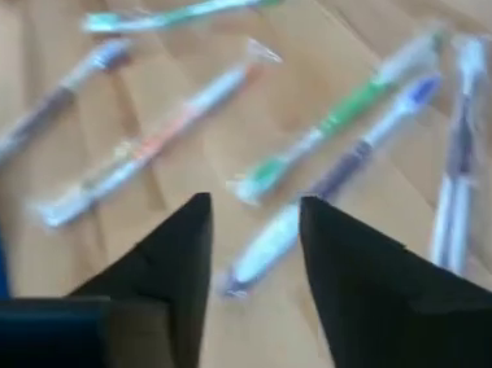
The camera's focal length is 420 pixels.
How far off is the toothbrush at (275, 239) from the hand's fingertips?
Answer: The Euclidean distance from the gripper fingertips to the toothbrush at (275, 239) is 12.3 centimeters.
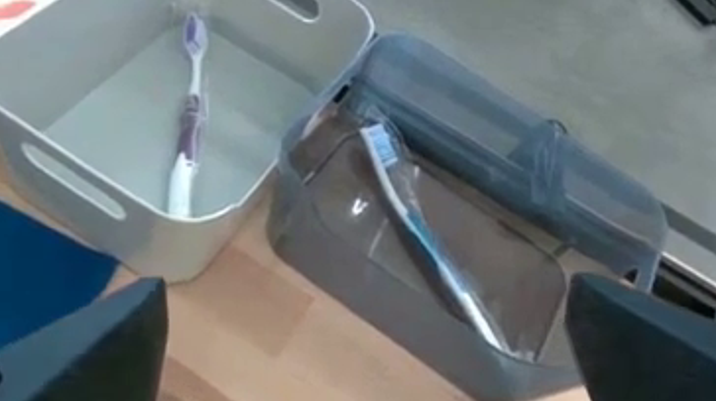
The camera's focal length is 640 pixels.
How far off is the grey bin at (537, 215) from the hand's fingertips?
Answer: The Euclidean distance from the gripper fingertips to the grey bin at (537, 215) is 34.0 centimeters.
